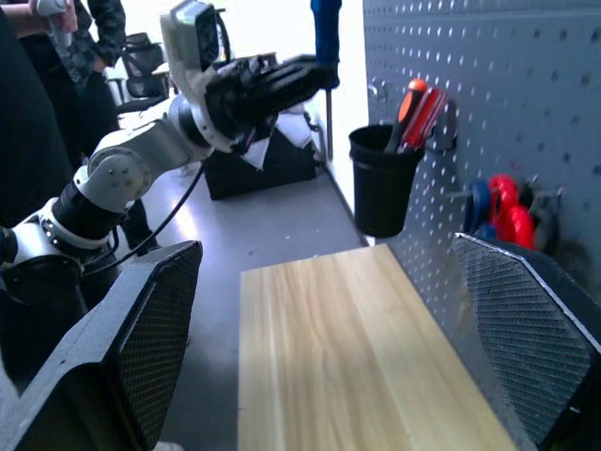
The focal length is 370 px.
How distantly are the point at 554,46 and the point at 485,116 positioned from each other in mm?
83

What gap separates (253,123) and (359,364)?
0.344 metres

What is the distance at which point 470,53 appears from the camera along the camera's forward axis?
12.71 inches

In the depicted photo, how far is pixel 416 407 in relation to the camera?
42.3cm

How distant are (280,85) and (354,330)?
1.234 ft

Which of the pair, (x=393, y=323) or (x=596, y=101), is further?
(x=393, y=323)

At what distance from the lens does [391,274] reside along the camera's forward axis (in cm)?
64.2

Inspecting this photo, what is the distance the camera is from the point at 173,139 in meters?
0.338

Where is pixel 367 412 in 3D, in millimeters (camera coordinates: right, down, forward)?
(84, 219, 428)

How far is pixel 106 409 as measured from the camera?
0.063 meters

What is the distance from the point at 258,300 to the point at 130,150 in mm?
378

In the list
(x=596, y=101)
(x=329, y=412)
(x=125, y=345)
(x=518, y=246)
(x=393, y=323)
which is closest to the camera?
(x=125, y=345)

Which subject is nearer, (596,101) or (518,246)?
(518,246)

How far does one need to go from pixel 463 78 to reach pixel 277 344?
0.414 meters

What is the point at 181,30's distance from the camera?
0.273 m

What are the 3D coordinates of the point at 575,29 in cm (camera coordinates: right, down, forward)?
(16.9, -11.7, 22.1)

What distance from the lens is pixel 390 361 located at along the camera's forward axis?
485mm

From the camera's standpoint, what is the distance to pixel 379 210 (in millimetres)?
428

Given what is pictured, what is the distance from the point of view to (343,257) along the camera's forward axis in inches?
27.91

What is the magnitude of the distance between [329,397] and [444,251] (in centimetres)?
23.4

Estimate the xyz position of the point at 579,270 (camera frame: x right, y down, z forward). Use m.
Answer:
(0.187, 0.030, 0.241)

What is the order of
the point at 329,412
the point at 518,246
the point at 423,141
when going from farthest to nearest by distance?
the point at 329,412, the point at 423,141, the point at 518,246

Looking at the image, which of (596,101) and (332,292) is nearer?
(596,101)
